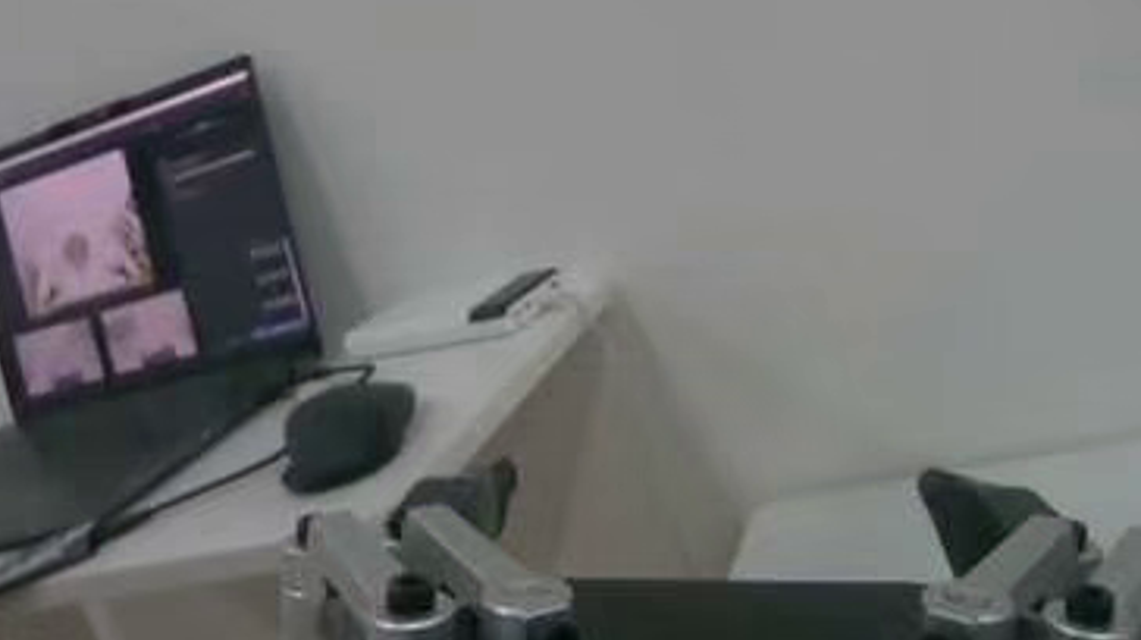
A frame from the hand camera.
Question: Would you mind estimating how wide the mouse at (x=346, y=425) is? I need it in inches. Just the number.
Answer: 2.6

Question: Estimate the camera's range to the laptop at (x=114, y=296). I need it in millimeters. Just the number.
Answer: 905

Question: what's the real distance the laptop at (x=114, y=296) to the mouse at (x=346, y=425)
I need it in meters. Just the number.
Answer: 0.467

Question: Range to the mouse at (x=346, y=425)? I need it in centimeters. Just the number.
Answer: 56.5

